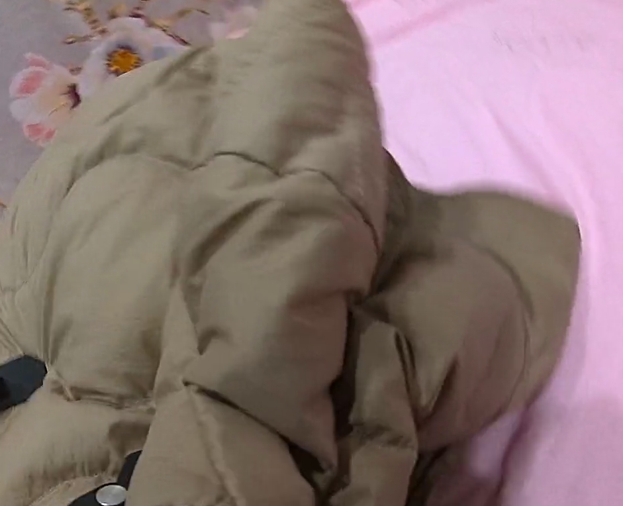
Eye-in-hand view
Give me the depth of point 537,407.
13.5 centimeters
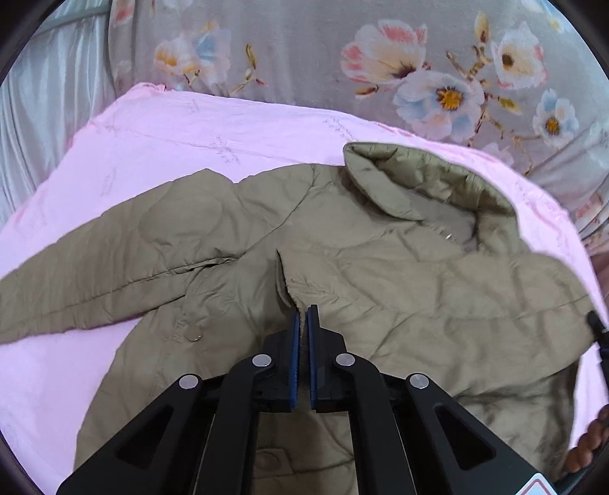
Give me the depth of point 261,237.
20.4 centimeters
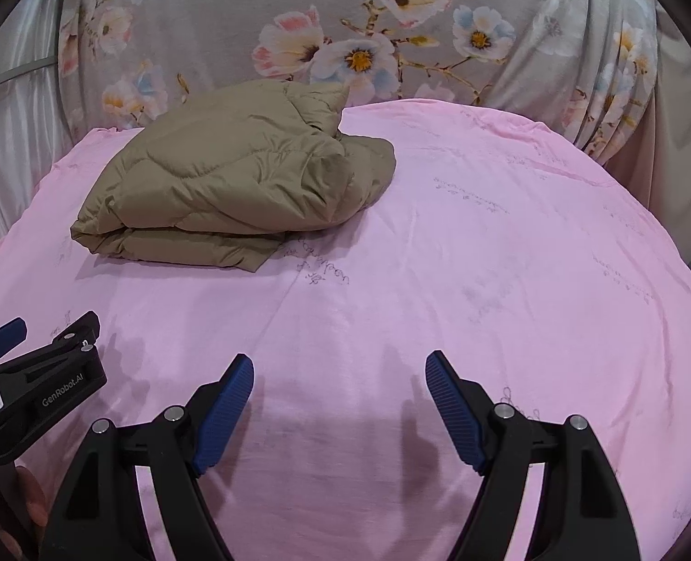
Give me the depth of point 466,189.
31.7 centimeters
